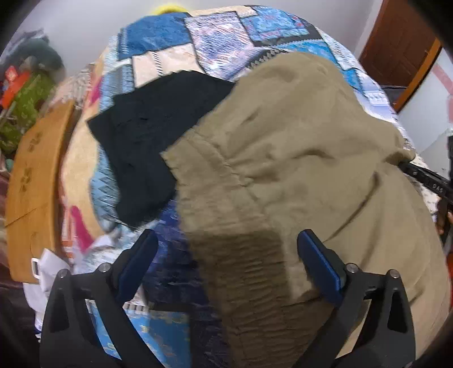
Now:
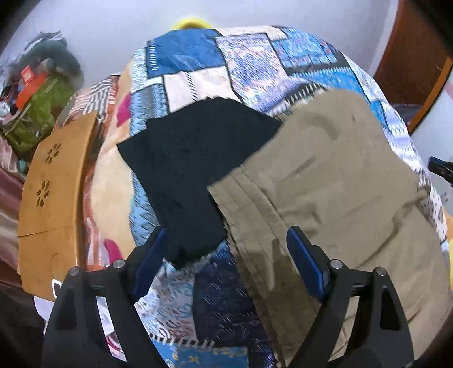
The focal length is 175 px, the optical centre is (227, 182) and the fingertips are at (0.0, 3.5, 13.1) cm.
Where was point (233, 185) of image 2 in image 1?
[186, 147]
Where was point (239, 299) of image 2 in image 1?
[176, 254]
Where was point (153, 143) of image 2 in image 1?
[117, 116]
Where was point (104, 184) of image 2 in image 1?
[74, 158]
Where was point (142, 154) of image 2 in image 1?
[107, 126]
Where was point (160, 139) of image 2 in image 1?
[124, 111]
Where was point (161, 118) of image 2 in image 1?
[126, 94]
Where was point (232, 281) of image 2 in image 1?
[174, 236]
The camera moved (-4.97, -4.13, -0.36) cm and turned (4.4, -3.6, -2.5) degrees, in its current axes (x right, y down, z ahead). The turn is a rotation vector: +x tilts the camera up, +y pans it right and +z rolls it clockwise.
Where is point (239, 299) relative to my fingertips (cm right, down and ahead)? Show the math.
Same point in image 1: (176, 254)
Lens distortion: too large to triangulate
Depth: about 13.9 cm
Right of the camera: about 1.1 cm
Down from the camera: about 11.2 cm
From the fingertips = (right, down, depth) - fingertips = (1.1, 11.2, 13.9) - (0.0, 3.5, 13.1) = (1.1, 7.7, 0.8) cm
Between the fingers? no
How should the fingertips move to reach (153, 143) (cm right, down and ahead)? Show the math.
Same point in image 1: (117, 116)
Lens distortion: too large to triangulate
Depth: about 27.7 cm
Right of the camera: about -12.8 cm
Down from the camera: about -6.7 cm
From the fingertips = (right, down, depth) - fingertips = (-12.8, -6.7, 27.7) - (0.0, 3.5, 13.1) = (-12.8, -10.2, 14.6) cm
Between the fingers? no
